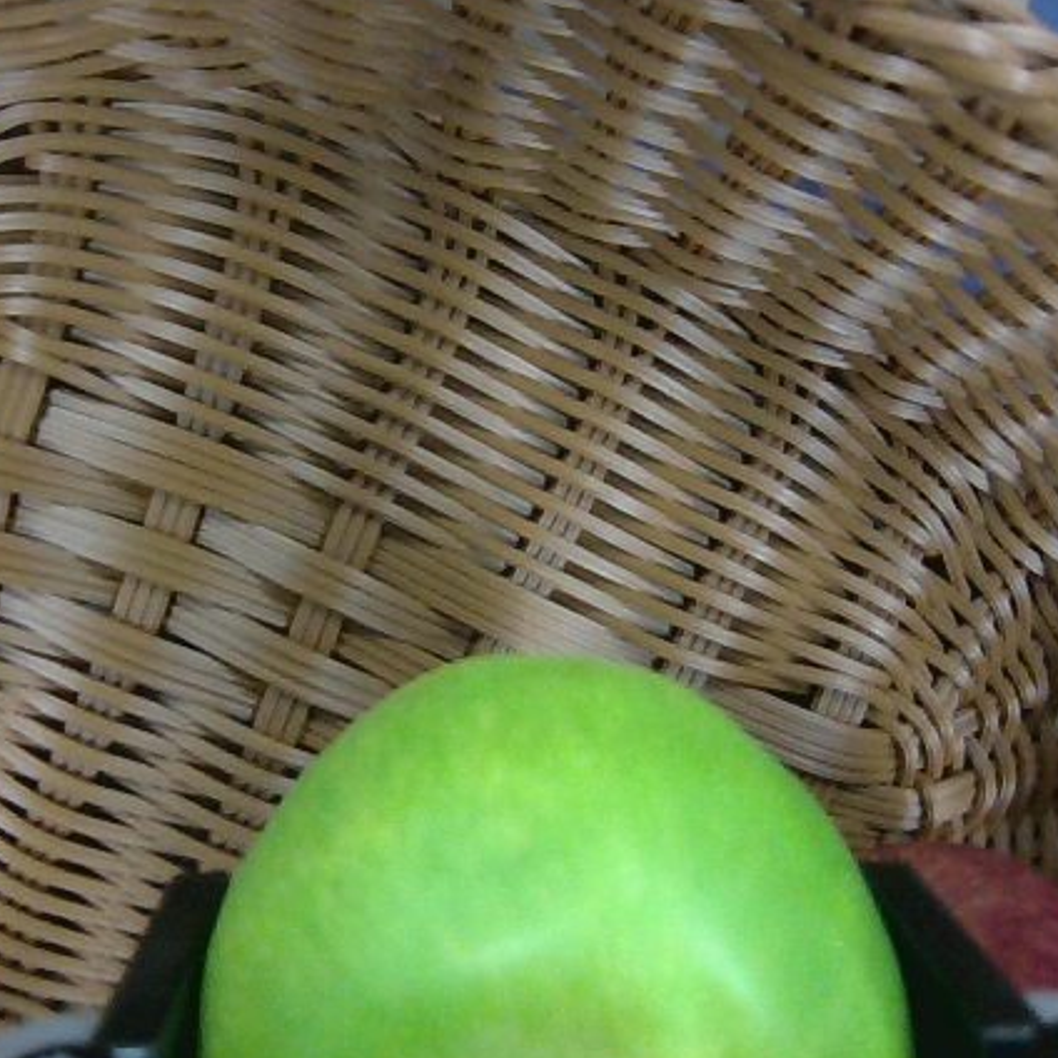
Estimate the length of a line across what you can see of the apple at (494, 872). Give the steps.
Actual span ≈ 7.1 cm
Edge pixels: (238, 872), (859, 872)
Span in the image = 859 - 238 = 621 px
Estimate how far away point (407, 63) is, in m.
0.192
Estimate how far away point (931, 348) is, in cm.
20.8
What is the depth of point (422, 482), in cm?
21.4
